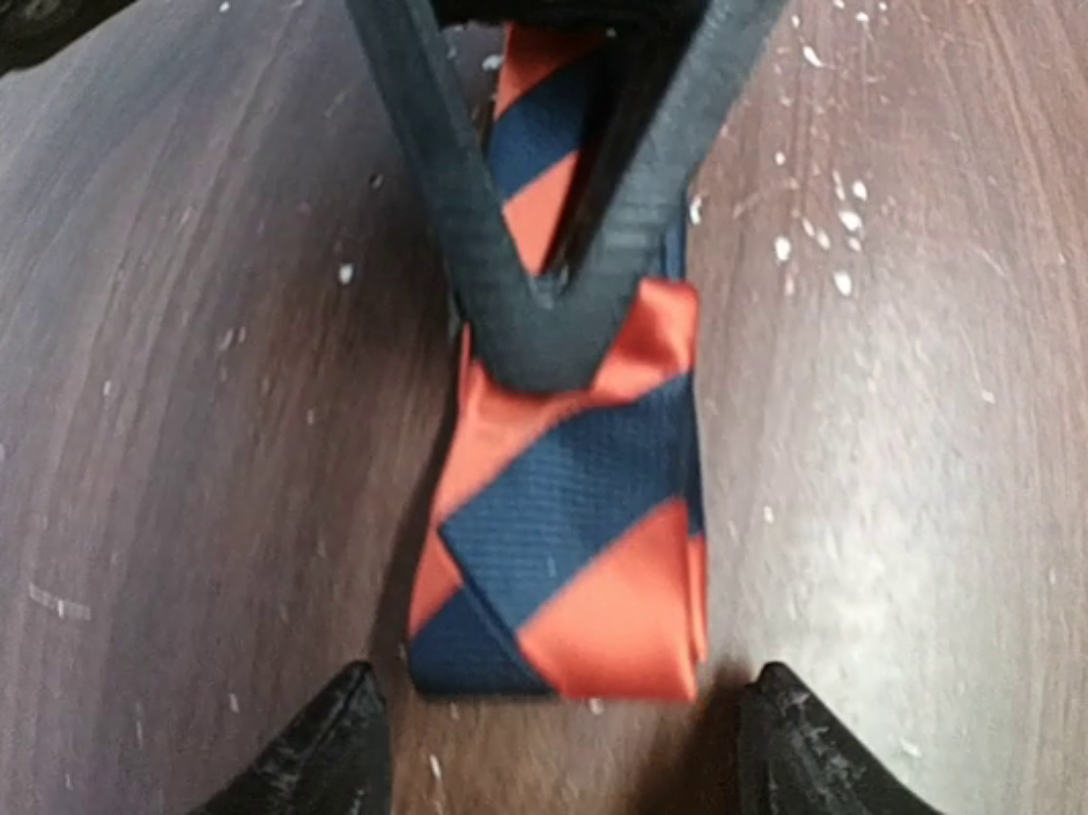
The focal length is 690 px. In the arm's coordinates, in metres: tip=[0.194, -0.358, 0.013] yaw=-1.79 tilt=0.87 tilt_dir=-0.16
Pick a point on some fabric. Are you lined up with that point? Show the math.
Fabric: pixel (562, 568)
Going straight down, the gripper lands at: (566, 701)
Gap right in the picture ≈ 0.001 m
Gap up in the picture ≈ 0.019 m
Picture right, in the arm's axes = (cos(yaw), sin(yaw)) = (cos(-1.79), sin(-1.79)) = (-0.217, -0.976)
Picture up, in the arm's axes = (-sin(yaw), cos(yaw)) = (0.976, -0.217)
Move = gap right × picture right + gap up × picture up = 0.001 × (-0.217, -0.976) + 0.019 × (0.976, -0.217) = (0.018, -0.005) m
Target = tip + move = (0.194, -0.358) + (0.018, -0.005) = (0.212, -0.363) m
Distance to move = √(0.018² + (-0.005)²) = 0.019 m
Lined up (within 0.02 m)? 0.019 < 0.02, so yes
